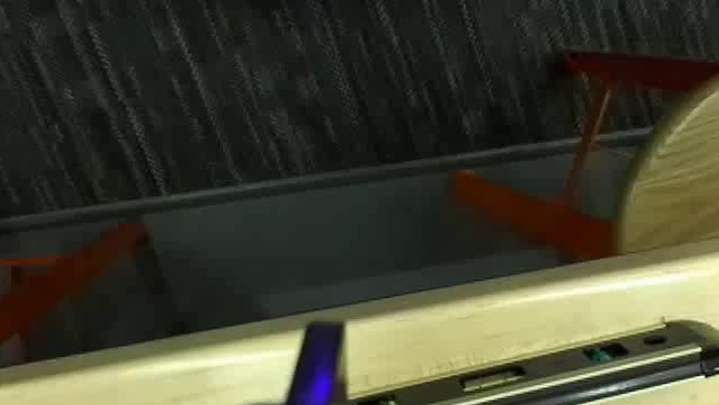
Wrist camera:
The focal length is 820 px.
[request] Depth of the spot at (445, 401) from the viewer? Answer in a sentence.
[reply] It's roughly 37.4 centimeters from the lens.
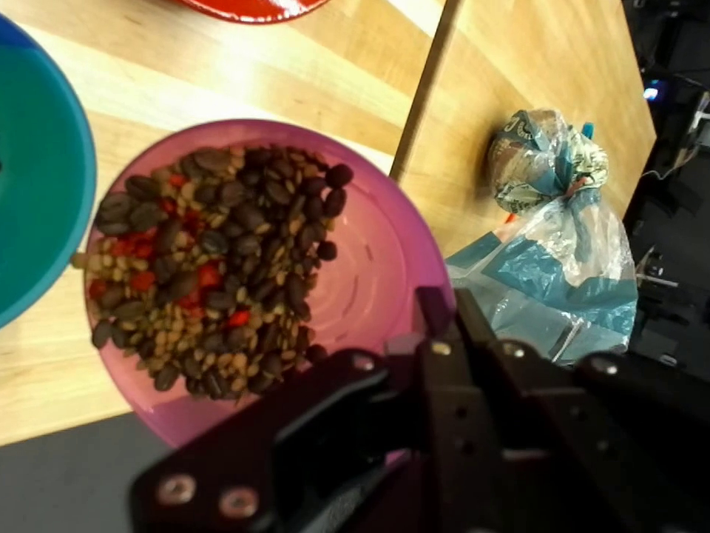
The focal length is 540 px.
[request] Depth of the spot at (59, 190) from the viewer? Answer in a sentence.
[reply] It's roughly 20.4 centimeters from the lens.
